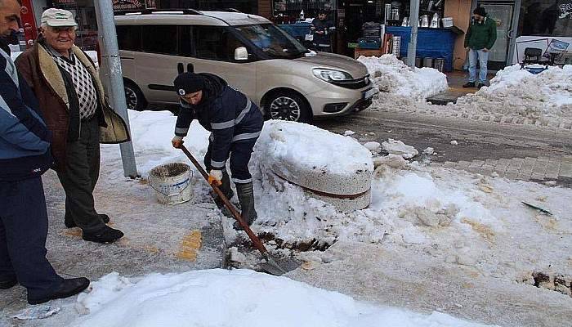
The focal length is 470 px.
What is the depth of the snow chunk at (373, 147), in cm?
710.7
